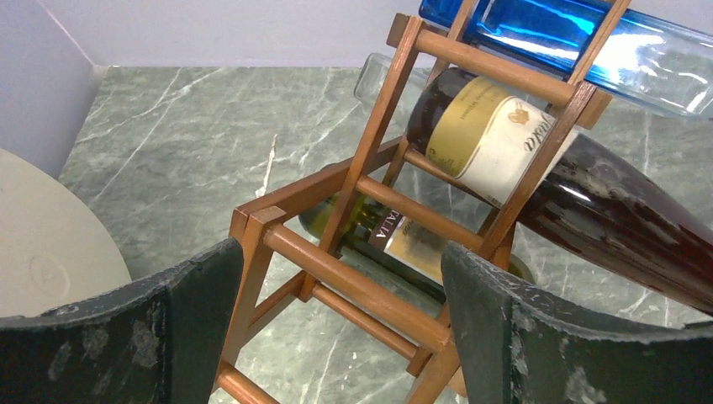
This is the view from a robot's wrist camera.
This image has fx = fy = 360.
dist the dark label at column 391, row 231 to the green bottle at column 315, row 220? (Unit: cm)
6.7 centimeters
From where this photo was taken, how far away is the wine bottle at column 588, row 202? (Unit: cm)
22.5 centimeters
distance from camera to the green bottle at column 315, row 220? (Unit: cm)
31.3 centimeters
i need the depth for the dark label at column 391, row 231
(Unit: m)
0.292 meters
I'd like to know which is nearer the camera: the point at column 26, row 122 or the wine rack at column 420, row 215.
the wine rack at column 420, row 215
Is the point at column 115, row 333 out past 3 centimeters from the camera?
yes
